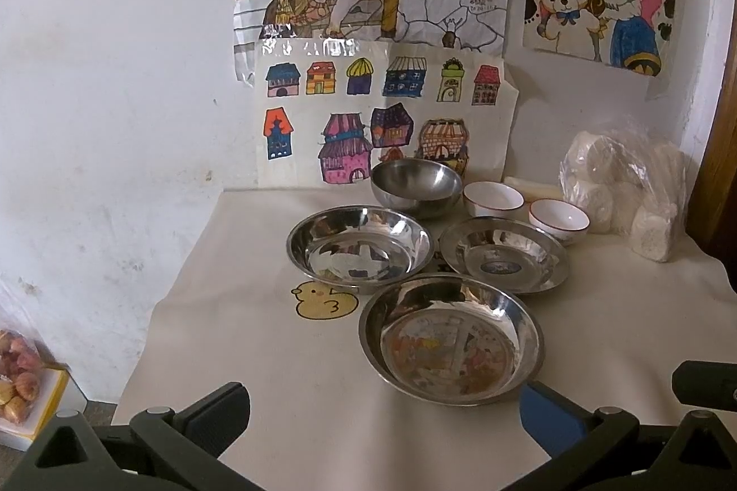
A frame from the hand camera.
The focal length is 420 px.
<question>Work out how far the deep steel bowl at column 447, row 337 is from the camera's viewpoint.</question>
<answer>Approximately 397 mm</answer>
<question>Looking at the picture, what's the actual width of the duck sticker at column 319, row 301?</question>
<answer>Approximately 65 mm</answer>
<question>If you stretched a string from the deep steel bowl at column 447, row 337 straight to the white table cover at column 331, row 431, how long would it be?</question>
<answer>Approximately 144 mm</answer>
